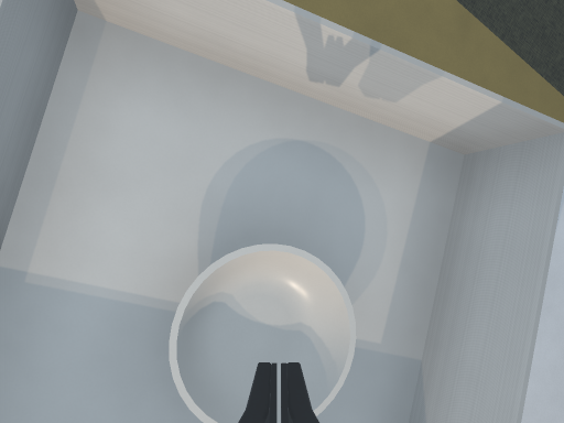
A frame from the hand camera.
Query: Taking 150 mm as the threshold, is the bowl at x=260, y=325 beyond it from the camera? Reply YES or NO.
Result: YES
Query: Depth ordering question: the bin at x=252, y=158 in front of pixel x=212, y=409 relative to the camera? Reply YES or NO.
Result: NO
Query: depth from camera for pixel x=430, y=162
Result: 229 mm
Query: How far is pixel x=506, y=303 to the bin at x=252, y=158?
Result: 134 mm
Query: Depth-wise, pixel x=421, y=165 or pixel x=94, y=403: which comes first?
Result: pixel x=94, y=403
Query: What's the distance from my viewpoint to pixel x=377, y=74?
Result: 168 mm
